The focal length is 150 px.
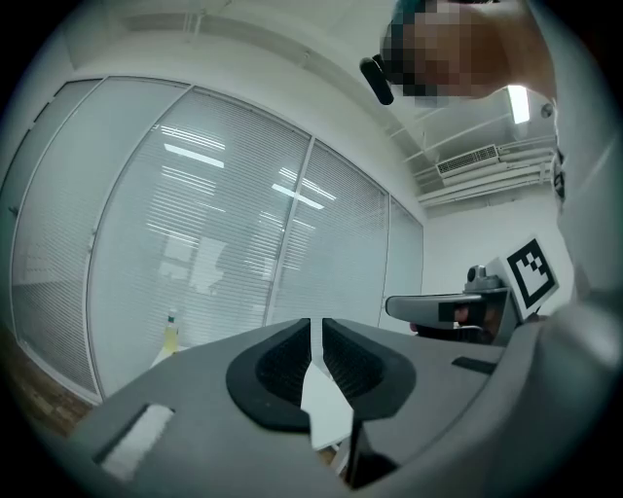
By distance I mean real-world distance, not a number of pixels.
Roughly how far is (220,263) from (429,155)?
2998 millimetres

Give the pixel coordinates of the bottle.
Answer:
[171, 335]

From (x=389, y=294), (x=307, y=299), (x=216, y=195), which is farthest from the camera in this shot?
(x=389, y=294)

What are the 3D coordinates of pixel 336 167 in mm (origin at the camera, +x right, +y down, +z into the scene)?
(209, -711, 1187)

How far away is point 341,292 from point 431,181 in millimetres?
2579

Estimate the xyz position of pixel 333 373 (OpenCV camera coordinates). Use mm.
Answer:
(15, 91, 88)

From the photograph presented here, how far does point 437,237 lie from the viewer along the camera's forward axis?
196.3 centimetres

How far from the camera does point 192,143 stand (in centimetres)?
62.8

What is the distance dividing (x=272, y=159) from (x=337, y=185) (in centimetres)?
56.4

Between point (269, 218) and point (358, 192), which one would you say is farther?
point (358, 192)

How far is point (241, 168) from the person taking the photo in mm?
786

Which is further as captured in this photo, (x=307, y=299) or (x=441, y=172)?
(x=441, y=172)

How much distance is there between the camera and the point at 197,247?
64.9cm

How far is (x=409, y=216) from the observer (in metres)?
1.83

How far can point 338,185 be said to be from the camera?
1.18 meters

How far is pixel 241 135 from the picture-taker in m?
0.79

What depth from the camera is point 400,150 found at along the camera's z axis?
1.99m

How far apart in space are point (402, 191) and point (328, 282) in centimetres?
170.7
